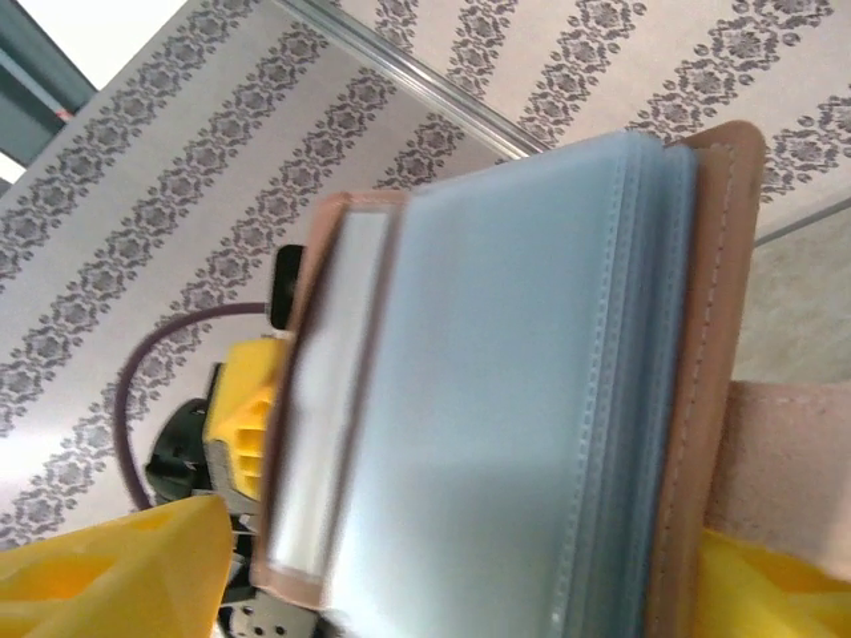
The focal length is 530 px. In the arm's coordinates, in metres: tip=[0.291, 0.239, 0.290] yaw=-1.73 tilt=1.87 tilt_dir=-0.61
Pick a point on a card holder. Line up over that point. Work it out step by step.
Card holder: at (471, 437)
Spot straight below the gripper: (429, 522)
Error right in the picture ~ 0.017 m
Error up in the picture ~ -0.003 m
Picture right, in the arm's axes = (cos(yaw), sin(yaw)) = (cos(-1.73), sin(-1.73)) = (-0.159, -0.987)
Picture up, in the arm's axes = (-sin(yaw), cos(yaw)) = (0.987, -0.159)
Move = error right * picture right + error up * picture up = 0.017 * (-0.159, -0.987) + (-0.003) * (0.987, -0.159) = (-0.006, -0.016) m
Target = tip + move = (0.291, 0.239) + (-0.006, -0.016) = (0.285, 0.223) m
Length of the move = sqrt((-0.006)**2 + (-0.016)**2) = 0.017 m
Lined up before moving (within 0.02 m)? 0.017 < 0.02, so yes
